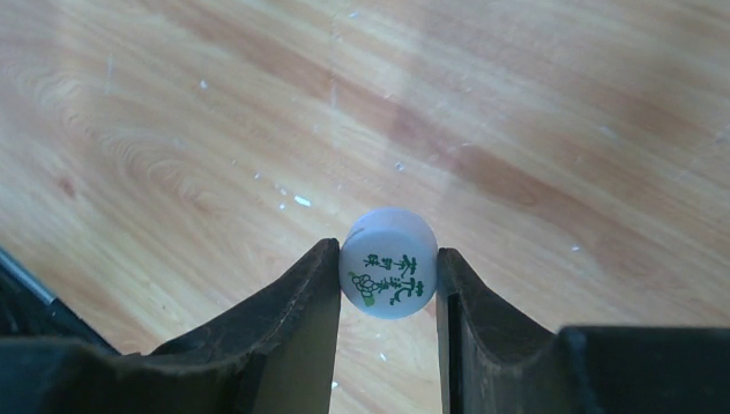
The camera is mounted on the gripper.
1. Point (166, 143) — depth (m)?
Roughly 0.260 m from the viewpoint.
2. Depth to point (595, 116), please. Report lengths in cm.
Approximately 14.1 cm.
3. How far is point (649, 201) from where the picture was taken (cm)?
That's 14.1 cm.
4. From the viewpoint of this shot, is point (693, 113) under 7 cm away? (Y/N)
N
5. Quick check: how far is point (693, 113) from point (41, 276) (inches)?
Approximately 17.6 in.
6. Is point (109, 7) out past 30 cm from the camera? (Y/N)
N
